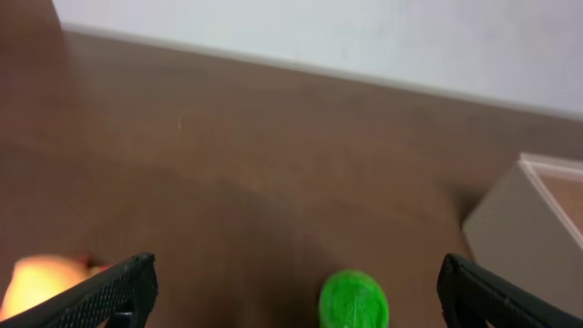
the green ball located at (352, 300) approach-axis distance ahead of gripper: 3 in
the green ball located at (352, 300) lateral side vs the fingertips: right
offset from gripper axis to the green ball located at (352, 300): right: 2 in, down: 4 in
